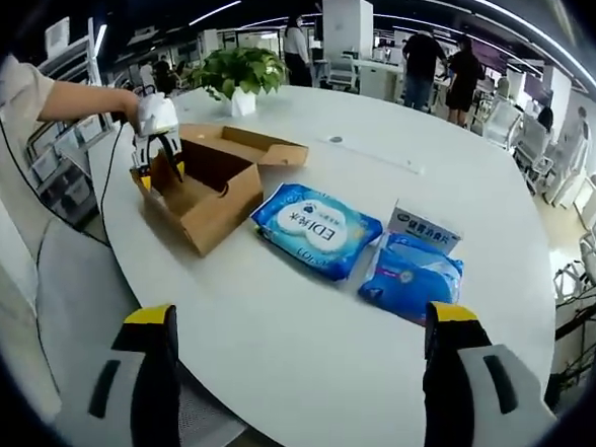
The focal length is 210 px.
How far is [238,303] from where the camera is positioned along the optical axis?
0.873 feet

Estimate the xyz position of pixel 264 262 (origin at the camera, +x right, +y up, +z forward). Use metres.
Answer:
(-0.050, -0.057, 0.311)

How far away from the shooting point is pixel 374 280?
0.244 m

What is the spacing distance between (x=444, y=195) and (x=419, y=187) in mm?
65

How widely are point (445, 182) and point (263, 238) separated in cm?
43.8

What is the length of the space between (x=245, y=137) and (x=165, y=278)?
1.329 feet

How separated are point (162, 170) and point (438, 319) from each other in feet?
1.891

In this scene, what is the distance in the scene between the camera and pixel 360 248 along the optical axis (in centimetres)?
27.8

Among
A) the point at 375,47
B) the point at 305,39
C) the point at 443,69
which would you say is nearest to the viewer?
the point at 443,69

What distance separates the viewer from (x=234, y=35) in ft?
13.611

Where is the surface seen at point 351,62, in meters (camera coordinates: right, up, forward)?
(0.785, 2.374, 2.425)

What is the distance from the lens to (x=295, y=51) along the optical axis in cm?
231.5

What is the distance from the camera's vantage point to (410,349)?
0.207 meters

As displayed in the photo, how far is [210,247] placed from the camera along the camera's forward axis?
0.319 meters

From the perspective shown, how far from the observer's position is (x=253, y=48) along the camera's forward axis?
0.590 m

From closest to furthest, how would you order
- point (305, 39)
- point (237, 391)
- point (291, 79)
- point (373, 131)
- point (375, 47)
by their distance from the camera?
point (237, 391) → point (373, 131) → point (305, 39) → point (291, 79) → point (375, 47)

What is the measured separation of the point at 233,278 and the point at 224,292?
0.026 m

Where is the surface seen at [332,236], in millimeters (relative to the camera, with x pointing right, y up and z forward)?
(48, -18, 292)

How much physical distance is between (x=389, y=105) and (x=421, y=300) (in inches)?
36.84

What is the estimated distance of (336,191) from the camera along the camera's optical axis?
0.412m

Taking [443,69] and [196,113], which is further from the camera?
[443,69]

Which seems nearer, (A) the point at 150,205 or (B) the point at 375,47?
(A) the point at 150,205

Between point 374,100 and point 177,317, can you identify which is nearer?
point 177,317
